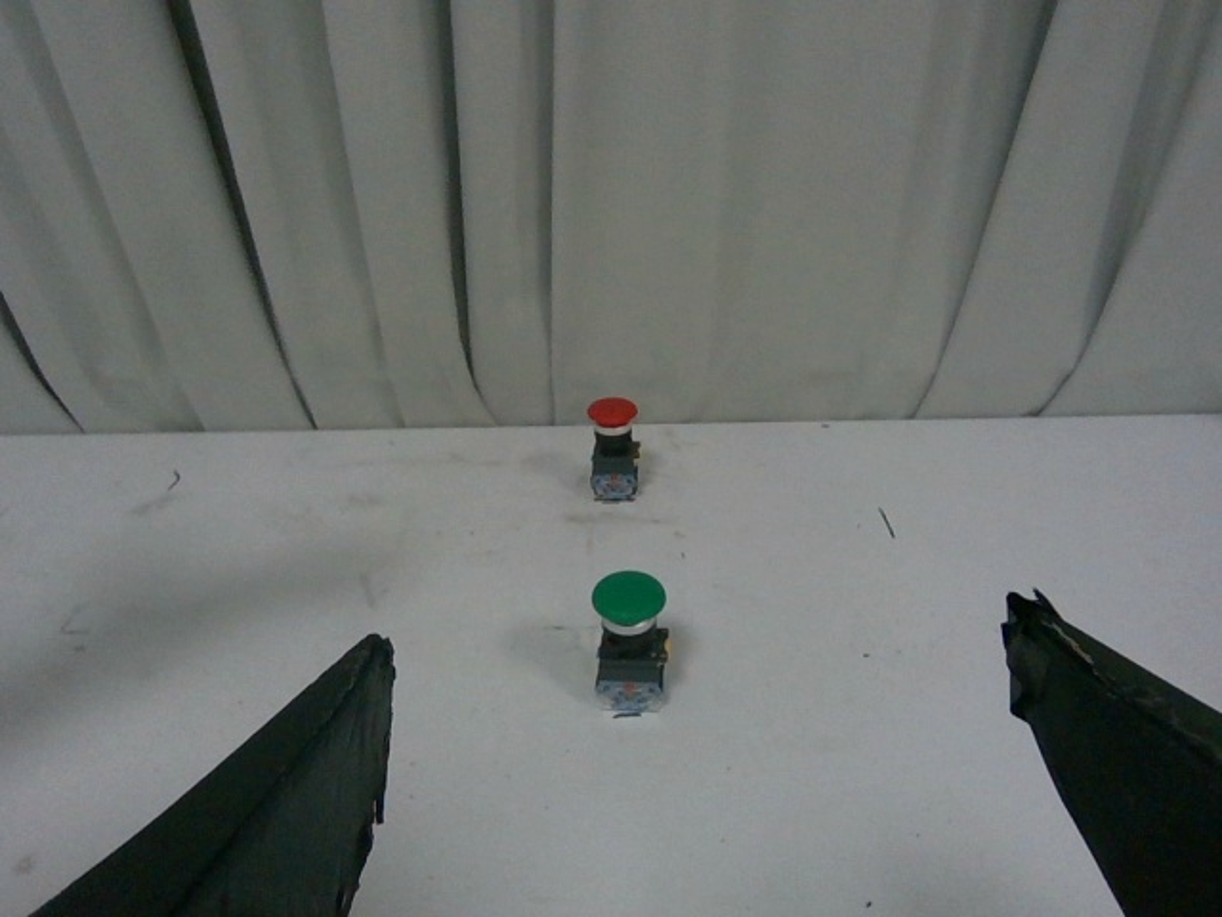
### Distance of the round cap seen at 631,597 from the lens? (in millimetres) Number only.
396

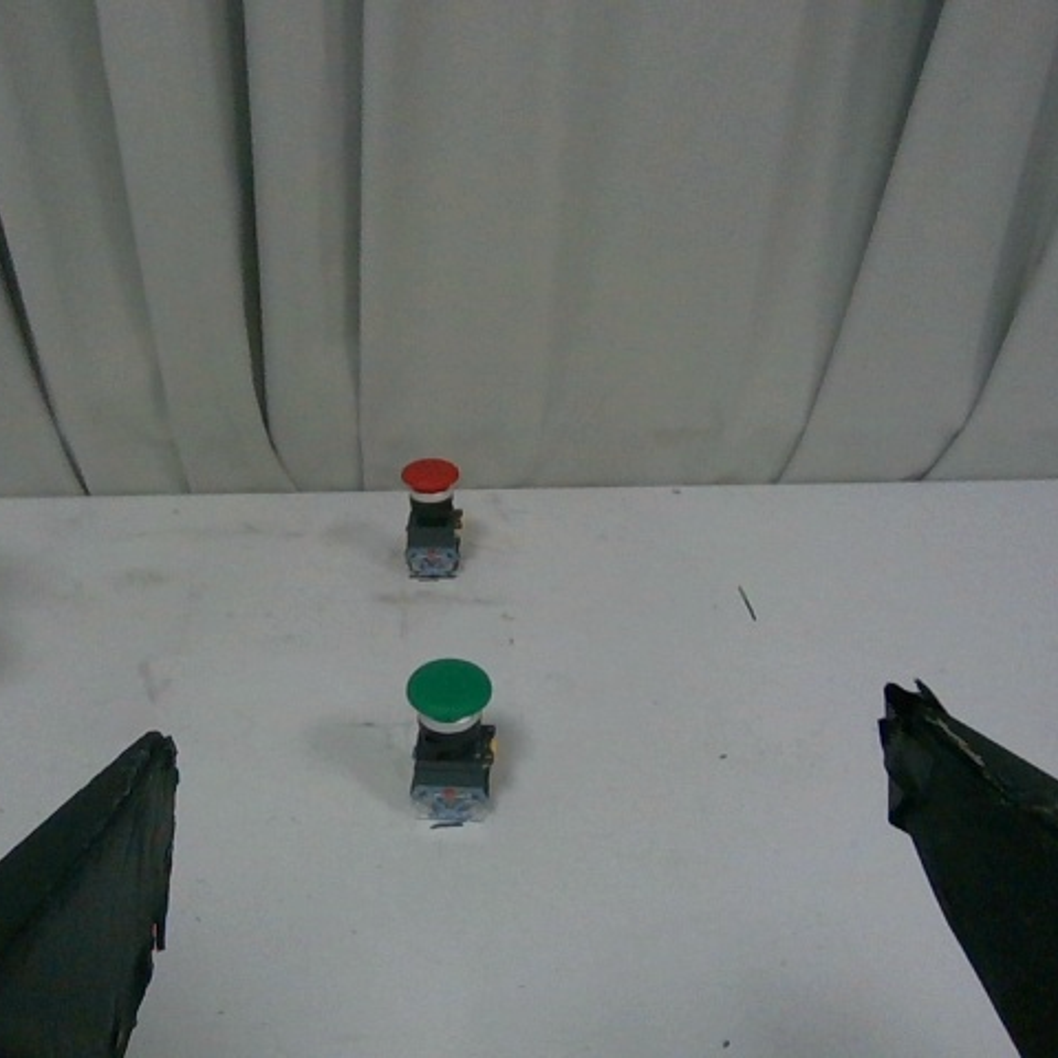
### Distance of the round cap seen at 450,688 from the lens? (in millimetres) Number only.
396

